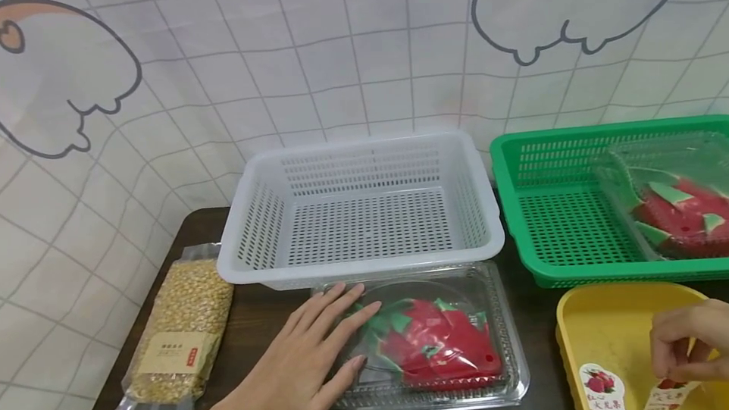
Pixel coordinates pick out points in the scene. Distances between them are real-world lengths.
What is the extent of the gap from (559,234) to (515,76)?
0.817 feet

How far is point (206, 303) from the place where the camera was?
51.2cm

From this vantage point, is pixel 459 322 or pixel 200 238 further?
pixel 200 238

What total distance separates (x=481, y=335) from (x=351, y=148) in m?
0.380

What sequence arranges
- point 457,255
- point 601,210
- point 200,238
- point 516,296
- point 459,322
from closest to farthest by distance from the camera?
point 459,322
point 457,255
point 516,296
point 601,210
point 200,238

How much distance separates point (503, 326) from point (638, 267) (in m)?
0.175

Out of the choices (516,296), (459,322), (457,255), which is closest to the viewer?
(459,322)

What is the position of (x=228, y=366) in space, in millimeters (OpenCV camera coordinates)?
(-178, 234, 489)

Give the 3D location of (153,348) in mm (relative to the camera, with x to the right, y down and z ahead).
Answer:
(-262, 198, 470)

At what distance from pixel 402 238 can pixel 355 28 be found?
12.45 inches

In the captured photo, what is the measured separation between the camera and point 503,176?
492 mm

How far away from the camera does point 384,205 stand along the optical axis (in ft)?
2.075

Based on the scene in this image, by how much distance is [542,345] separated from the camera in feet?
1.394

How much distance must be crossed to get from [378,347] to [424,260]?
0.393 ft

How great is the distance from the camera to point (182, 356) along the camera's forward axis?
1.499 ft

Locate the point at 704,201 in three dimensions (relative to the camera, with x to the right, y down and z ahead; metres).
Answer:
(0.385, -0.005, 0.408)

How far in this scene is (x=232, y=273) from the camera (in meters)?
0.457

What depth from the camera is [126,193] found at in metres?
0.540

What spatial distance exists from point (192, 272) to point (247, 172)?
179 mm

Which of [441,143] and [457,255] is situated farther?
[441,143]

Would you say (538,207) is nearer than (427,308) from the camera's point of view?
No

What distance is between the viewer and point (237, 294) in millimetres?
555

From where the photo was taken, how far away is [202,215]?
703 millimetres
